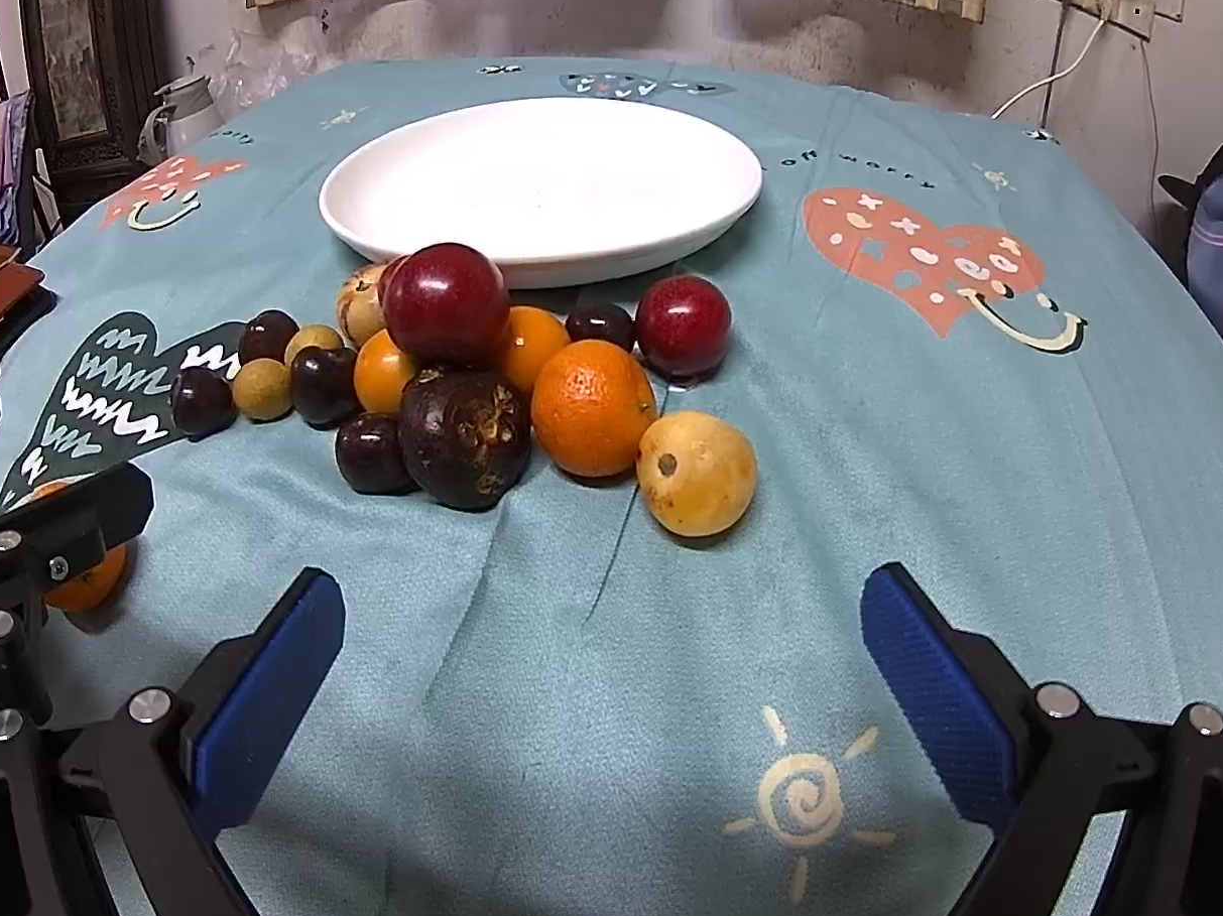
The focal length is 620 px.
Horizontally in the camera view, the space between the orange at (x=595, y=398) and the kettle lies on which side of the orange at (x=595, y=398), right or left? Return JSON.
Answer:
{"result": "left"}
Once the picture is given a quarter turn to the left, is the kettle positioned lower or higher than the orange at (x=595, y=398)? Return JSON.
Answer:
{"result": "lower"}
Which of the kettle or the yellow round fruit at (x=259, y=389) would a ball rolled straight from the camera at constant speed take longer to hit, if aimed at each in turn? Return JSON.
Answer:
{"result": "the kettle"}
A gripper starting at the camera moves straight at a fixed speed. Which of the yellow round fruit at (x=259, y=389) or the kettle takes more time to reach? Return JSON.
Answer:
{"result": "the kettle"}
